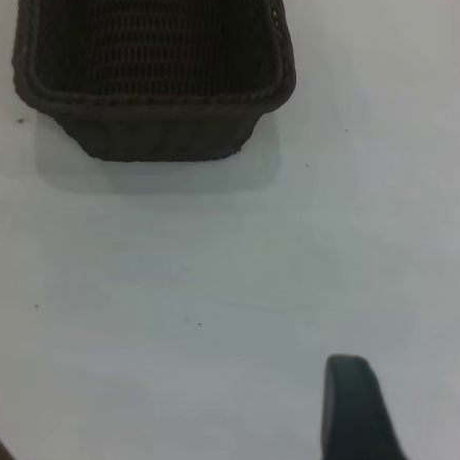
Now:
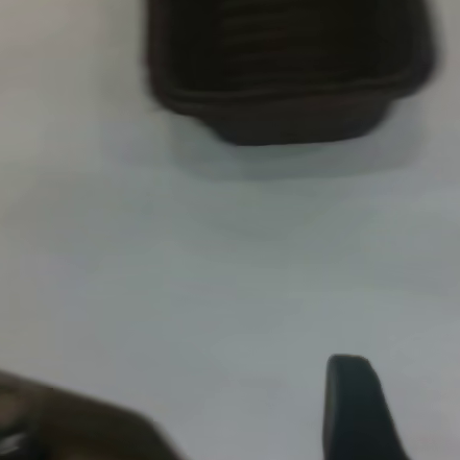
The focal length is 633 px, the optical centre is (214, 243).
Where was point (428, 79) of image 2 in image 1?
[284, 97]
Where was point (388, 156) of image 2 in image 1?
[248, 178]
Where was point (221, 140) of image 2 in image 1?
[89, 153]
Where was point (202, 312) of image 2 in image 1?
[62, 318]
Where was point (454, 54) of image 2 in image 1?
[305, 95]
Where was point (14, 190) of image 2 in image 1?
out of view
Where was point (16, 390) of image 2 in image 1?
out of view
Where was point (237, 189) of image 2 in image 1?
[103, 200]
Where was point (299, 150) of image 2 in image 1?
[166, 167]
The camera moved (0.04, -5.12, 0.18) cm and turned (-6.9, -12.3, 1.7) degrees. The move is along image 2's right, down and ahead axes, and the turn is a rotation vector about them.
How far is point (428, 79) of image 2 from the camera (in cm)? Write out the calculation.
In image 1: (284, 97)
Lens distortion: small
Without the rotation = (284, 97) rotated by (6.9, 12.3, -1.7) degrees = (427, 0)
Shift in y = 0 - 79 = -79 px
Pixels from centre = 0 - 243 = -243 px
Depth = (focal length · move down - pixels from centre · move ahead) / shift = (633 · (-5.12) - (-243) · 0.18) / (-79) = (-3240.96 - (-43.74)) / (-79) = -3197.22 / (-79) = 40.5 cm
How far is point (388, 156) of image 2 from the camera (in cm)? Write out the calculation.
In image 1: (248, 178)
Lens distortion: small
Without the rotation = (248, 178) rotated by (6.9, 12.3, -1.7) degrees = (387, 92)
Shift in y = 92 - 156 = -64 px
Pixels from centre = 92 - 243 = -151 px
Depth = (focal length · move down - pixels from centre · move ahead) / shift = (633 · (-5.12) - (-151) · 0.18) / (-64) = (-3240.96 - (-27.18)) / (-64) = -3213.78 / (-64) = 50.2 cm
